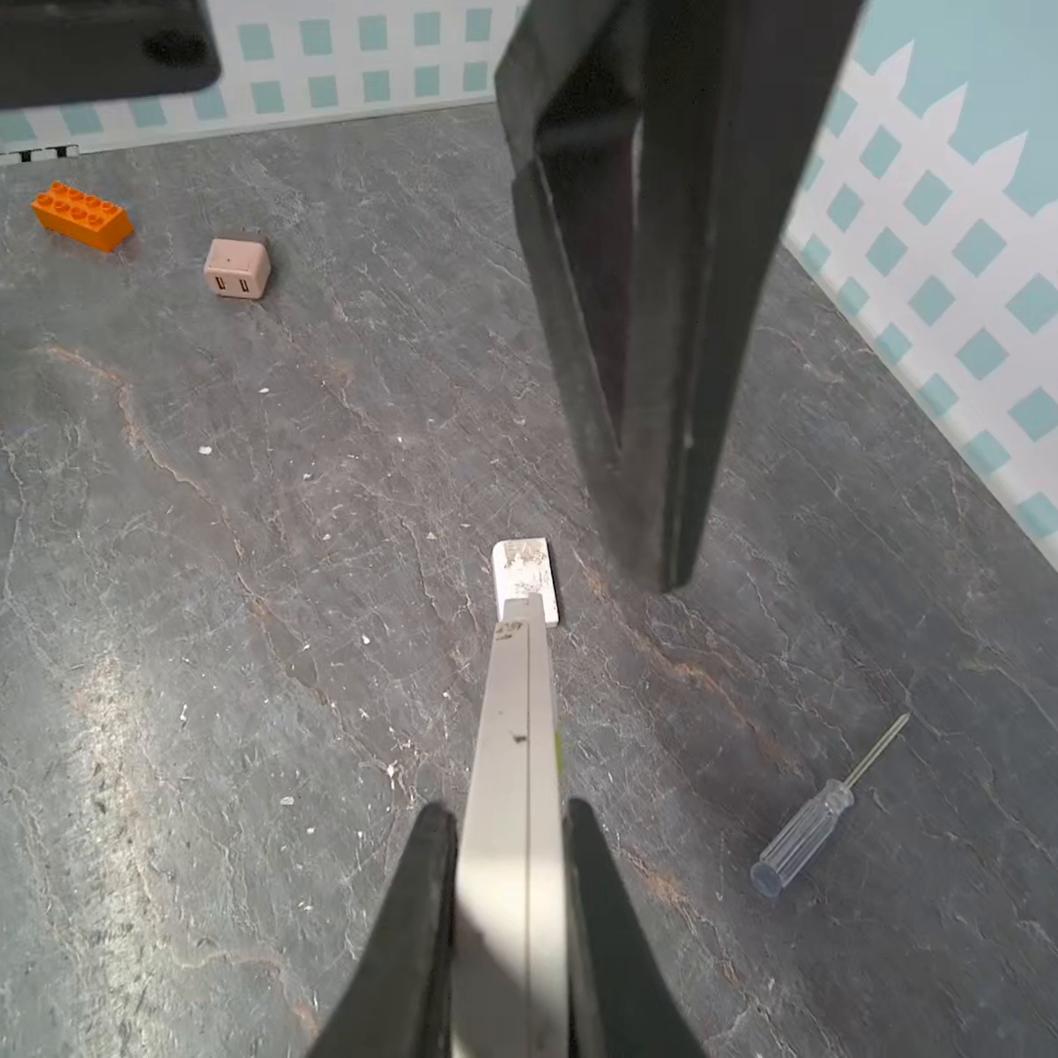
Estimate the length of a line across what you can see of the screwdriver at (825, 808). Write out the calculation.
True size ~ 14.0 cm
Edges: (757, 889), (908, 713)
Size in the image = sqrt((908 - 757)**2 + (889 - 713)**2) = 232 px
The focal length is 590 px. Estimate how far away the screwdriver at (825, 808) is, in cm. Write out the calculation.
Distance = focal length * true size / size in the image = 590 * 14.0 / 232 = 35.6 cm
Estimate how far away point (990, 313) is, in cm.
47.3
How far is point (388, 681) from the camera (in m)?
0.35
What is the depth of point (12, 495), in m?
0.38
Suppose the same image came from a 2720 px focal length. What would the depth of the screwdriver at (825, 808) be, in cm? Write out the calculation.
Distance = focal length * true size / size in the image = 2720 * 14.0 / 232 = 164.1 cm
